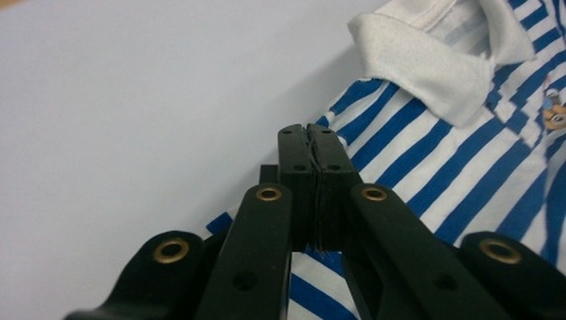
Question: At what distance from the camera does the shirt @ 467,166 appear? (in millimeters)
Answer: 163 millimeters

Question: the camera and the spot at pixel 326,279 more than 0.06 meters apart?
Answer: yes

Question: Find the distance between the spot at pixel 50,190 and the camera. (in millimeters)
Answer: 159 millimeters

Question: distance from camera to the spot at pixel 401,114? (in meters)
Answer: 0.170 meters

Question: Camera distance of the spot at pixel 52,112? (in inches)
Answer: 7.2 inches

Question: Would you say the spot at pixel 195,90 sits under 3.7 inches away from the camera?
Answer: no

